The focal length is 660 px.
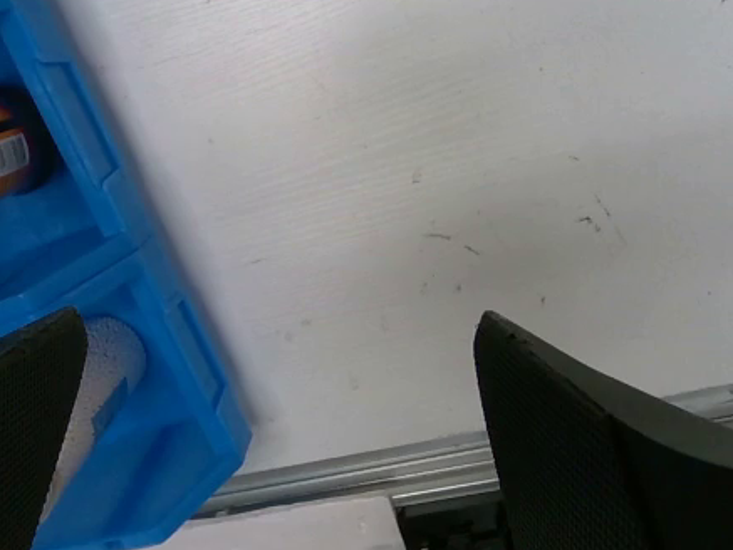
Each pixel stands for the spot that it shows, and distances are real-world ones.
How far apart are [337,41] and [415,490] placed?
1.015 ft

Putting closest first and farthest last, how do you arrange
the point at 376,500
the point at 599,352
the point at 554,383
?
the point at 554,383, the point at 599,352, the point at 376,500

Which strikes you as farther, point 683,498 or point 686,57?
point 686,57

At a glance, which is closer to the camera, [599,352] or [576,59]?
[576,59]

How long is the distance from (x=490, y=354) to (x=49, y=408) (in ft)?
0.297

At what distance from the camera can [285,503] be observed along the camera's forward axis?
490 mm

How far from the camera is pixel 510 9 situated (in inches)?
13.84

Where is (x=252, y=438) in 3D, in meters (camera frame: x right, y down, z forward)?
(-0.082, 0.117, 0.469)

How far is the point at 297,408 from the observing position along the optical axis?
45.7 cm

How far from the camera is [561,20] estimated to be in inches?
13.88

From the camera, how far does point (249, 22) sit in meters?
0.360

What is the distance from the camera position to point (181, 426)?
456 mm

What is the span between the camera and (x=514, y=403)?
0.126 metres

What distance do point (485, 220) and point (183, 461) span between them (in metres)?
0.242

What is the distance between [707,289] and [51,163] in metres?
0.397

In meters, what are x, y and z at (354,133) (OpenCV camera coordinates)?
(-0.007, -0.083, 0.382)

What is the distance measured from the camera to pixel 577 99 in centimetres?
36.8
